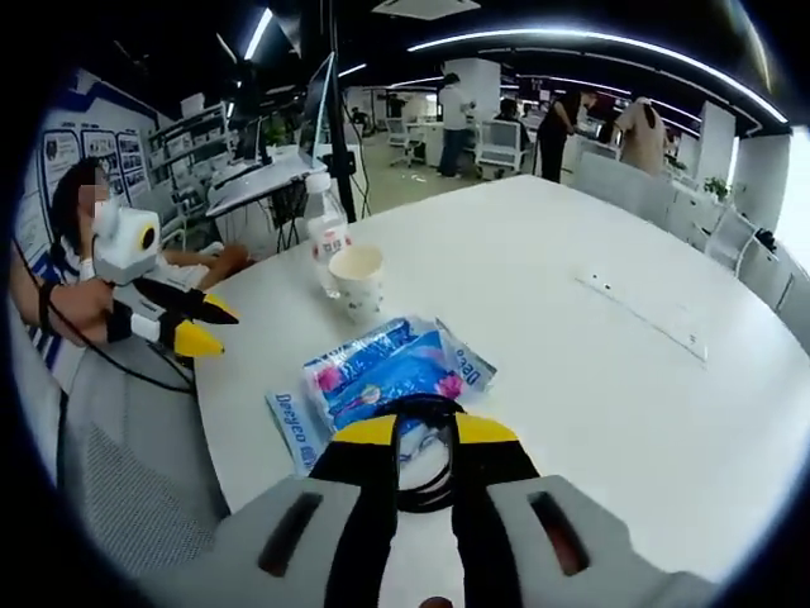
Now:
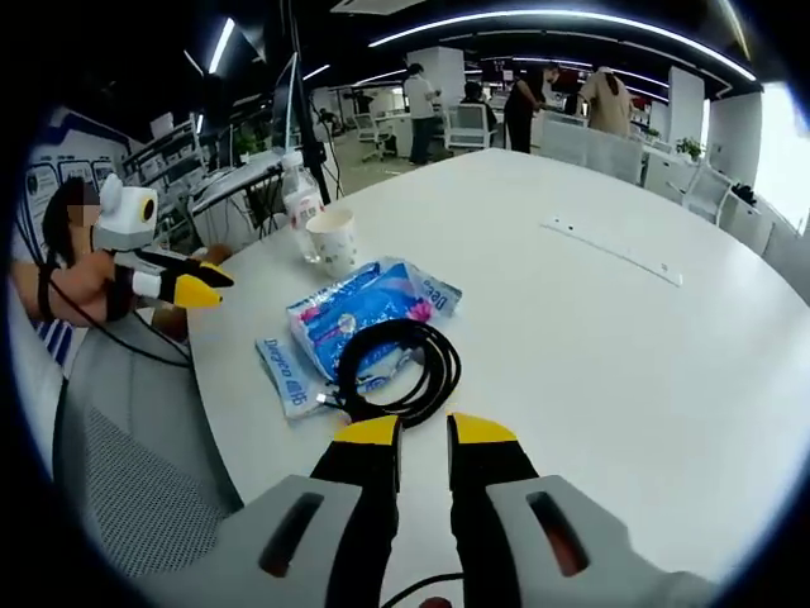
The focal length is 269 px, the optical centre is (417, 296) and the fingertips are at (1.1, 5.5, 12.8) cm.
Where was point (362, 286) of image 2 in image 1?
[390, 354]
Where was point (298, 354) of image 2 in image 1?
[313, 417]
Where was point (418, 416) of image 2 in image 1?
[438, 504]
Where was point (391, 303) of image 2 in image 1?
[420, 374]
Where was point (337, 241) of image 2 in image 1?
[363, 289]
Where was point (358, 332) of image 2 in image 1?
[382, 405]
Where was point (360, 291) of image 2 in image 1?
[387, 360]
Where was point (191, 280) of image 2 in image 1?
[192, 327]
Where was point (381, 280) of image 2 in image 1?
[411, 348]
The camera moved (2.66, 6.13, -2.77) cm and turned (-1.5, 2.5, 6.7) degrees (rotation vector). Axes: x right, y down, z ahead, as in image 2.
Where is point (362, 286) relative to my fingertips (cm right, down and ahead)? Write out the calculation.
Match in image 1: (390, 354)
Lens distortion: small
Corrected for the turn = (390, 354) rotated by (1.5, -2.5, -6.7) degrees = (385, 350)
Parallax in y = 350 - 286 = 64 px
Pixels from centre = 350 - 296 = 54 px
Depth = (focal length * move down - pixels from centre * move ahead) / parallax = (269 * 6.13 - 54 * (-2.77)) / 64 = (1648.97 - (-149.58)) / 64 = 1798.55 / 64 = 28.1 cm
Right of the camera = (x - centre x) * depth / focal length = (362 - 417) * 28.1 / 269 = -5.7 cm
Down from the camera = (y - centre y) * depth / focal length = (286 - 296) * 28.1 / 269 = -1.0 cm
Offset = (right, down, depth) - fingertips = (-5.7, -1.0, 28.1) - (1.1, 5.5, 12.8) = (-6.8, -6.5, 15.3) cm
Would the fingertips close on that exact spot? no
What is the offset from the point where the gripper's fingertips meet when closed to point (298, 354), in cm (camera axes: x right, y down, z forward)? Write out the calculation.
Match in image 1: (313, 417)
Lens distortion: too large to triangulate
Depth ≈ 25.7 cm
Right of the camera ≈ -12.5 cm
Down from the camera ≈ 6.0 cm
Offset = (right, down, depth) - fingertips = (-12.5, 6.0, 25.7) - (1.1, 5.5, 12.8) = (-13.6, 0.5, 12.9) cm
Would the fingertips close on that exact spot? no
